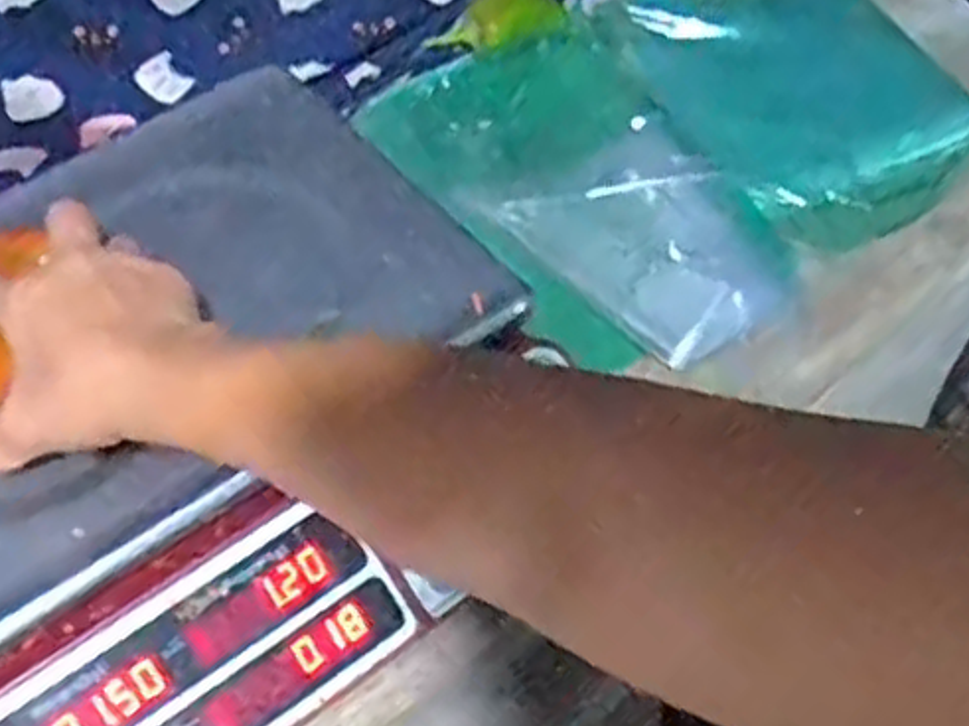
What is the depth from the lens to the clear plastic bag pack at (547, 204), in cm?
76.2
